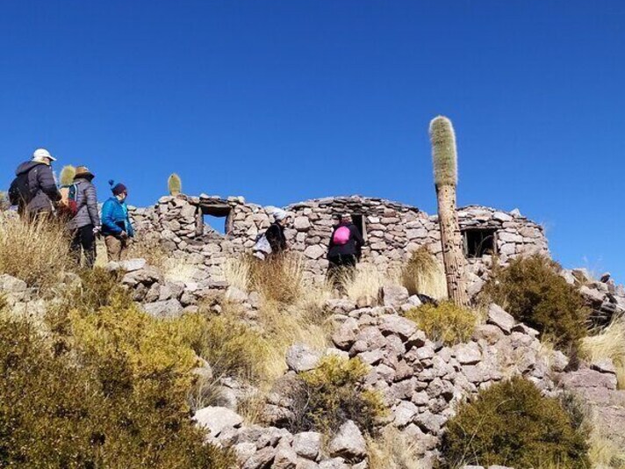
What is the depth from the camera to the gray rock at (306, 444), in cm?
461.7
